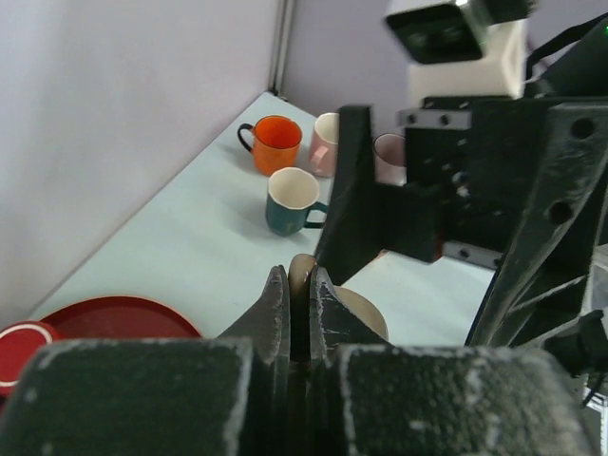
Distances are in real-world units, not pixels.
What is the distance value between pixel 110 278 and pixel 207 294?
0.15 meters

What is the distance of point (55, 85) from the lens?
39.1 centimetres

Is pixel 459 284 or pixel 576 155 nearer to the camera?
pixel 576 155

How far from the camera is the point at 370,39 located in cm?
72.5

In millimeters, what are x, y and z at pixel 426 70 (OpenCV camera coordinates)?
(67, -91, 209)

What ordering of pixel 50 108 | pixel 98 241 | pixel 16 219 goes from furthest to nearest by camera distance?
1. pixel 98 241
2. pixel 16 219
3. pixel 50 108

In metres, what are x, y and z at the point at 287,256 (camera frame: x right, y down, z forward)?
(-0.035, 0.044, 0.659)

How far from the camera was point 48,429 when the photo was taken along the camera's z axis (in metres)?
0.03

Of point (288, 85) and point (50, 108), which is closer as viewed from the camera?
point (50, 108)

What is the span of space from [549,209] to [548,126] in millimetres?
36

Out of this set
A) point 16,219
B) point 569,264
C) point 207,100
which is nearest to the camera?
point 569,264

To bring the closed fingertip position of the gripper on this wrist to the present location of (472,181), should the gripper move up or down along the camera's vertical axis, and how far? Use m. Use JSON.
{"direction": "up", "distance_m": 0.045}

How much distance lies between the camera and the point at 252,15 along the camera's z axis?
66.6 cm

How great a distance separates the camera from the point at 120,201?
1.956 feet

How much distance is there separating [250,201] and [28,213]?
34.9 cm

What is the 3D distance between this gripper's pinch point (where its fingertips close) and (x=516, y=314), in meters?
0.11

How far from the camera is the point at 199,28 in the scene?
1.816 feet

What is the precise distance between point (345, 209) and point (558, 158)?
108 millimetres

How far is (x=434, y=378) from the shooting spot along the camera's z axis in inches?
1.27

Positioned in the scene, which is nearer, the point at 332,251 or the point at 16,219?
the point at 332,251

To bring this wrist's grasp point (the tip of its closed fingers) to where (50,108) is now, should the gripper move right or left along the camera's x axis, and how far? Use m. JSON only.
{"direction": "left", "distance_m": 0.277}

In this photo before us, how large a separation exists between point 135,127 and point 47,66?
16.6 cm

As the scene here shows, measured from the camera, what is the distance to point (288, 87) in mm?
900

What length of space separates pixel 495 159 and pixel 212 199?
0.57m

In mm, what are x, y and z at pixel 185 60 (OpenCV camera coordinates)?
(-186, -261, 563)

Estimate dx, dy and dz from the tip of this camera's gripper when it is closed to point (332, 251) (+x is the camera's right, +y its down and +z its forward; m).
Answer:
(0.017, -0.006, 0.072)

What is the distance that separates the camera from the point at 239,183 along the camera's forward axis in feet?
2.37
